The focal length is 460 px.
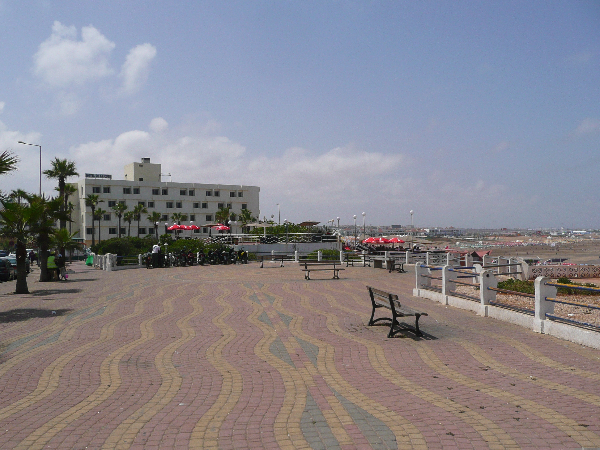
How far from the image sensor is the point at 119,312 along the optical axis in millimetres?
11900

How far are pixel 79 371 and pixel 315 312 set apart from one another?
5.97 meters

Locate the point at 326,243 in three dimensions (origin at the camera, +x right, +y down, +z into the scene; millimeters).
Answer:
(2265, 1559, 39456)

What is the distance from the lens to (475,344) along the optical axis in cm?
797

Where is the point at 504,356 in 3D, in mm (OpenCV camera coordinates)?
(3147, 2021, 7191)

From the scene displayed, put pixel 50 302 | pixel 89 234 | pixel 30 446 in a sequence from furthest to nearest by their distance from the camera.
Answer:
pixel 89 234 → pixel 50 302 → pixel 30 446

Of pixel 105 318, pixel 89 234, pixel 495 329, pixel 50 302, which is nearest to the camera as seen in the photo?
pixel 495 329

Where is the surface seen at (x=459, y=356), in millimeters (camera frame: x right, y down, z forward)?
(2479, 2039, 7222)

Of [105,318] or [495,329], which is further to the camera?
[105,318]

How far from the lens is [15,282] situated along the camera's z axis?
23583mm

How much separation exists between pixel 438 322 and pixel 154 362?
238 inches

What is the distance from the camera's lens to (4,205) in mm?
16509

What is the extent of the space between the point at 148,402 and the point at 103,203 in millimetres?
70641

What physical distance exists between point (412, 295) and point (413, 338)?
6260 millimetres

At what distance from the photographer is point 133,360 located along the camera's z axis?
7107 mm

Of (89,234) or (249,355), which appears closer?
(249,355)

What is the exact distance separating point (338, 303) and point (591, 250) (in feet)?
273

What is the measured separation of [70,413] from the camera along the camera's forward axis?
4.99m

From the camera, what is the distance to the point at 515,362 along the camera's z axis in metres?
6.86

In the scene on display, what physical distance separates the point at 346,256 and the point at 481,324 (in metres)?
19.4

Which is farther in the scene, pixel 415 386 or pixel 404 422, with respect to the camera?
pixel 415 386

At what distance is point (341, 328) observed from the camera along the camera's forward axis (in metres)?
9.32

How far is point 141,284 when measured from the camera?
19082 mm
